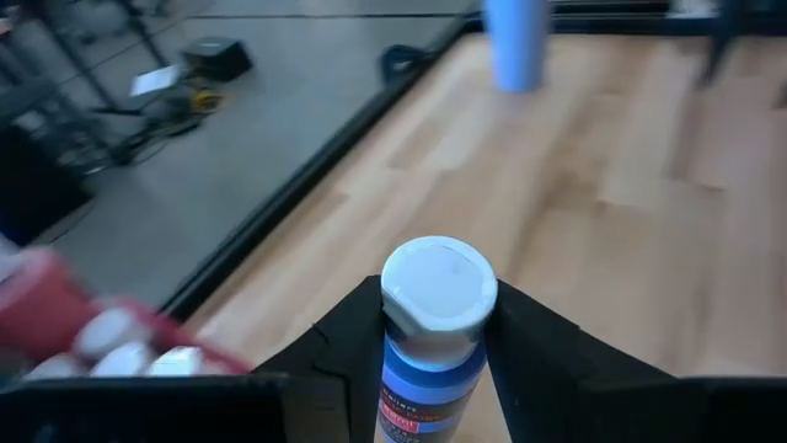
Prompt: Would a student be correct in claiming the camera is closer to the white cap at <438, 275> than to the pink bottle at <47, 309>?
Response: yes

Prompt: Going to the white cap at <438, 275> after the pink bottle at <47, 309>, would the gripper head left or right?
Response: right

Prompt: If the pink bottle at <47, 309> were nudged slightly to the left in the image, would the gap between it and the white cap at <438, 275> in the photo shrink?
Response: no

